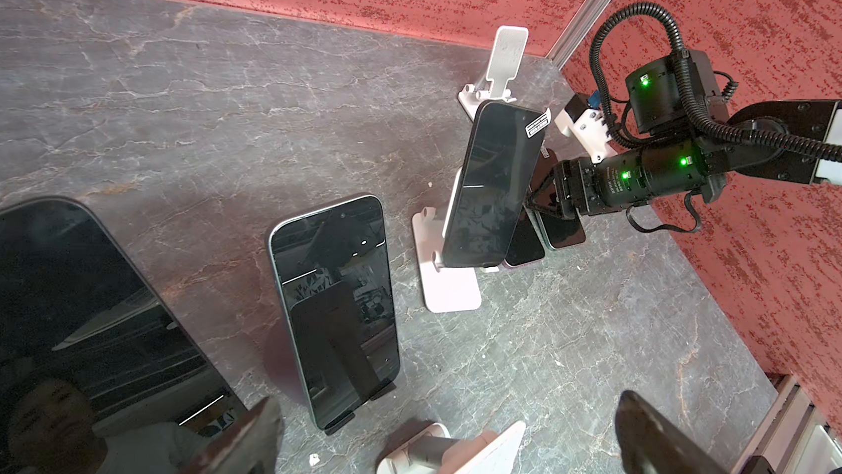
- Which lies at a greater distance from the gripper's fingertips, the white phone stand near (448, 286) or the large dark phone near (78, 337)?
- the white phone stand
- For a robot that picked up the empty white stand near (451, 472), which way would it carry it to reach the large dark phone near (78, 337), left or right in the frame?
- left
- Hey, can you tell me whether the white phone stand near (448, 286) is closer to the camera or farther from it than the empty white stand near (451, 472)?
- farther
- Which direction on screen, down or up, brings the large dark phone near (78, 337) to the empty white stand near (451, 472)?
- down
